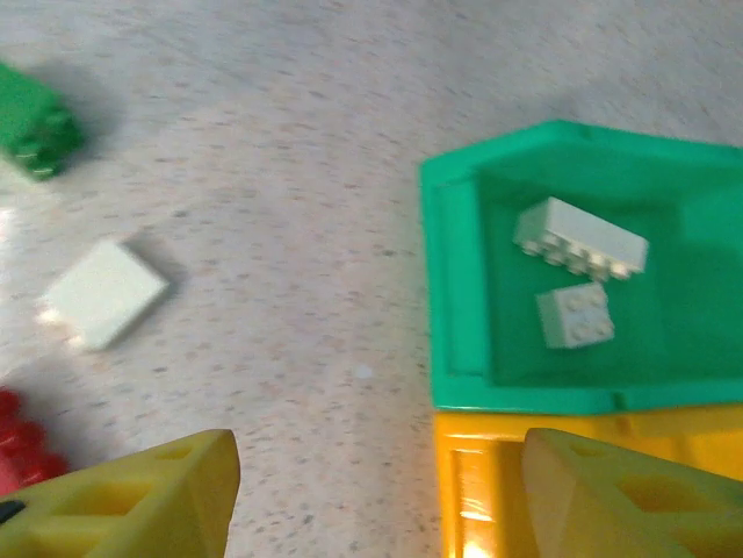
For a vector drawn from the green brick @ (34, 134) to the long brick @ (581, 237) in image coordinates, does its horizontal component point right or left?
=> Right.
After releasing the long brick @ (581, 237), which way in the camera image should the wrist move to get to the loose cream brick @ (102, 293), left or right?
=> Left.
Is a leftward sweep from the image centre the one that risks meeting the green brick @ (34, 134)?
=> Yes.
If an object sitting exactly at the photo's centre swapped places with the square brick @ (575, 316), which way would that object move, left or right?
=> Right.
After flipping this image so top swaps with bottom, is the orange bin @ (487, 487) on the right or left?
=> Right.
If the rule is 'grab the red brick @ (21, 448) unless it is closer to the camera than the square brick @ (575, 316)', should the red brick @ (21, 448) be grabbed?
=> No.
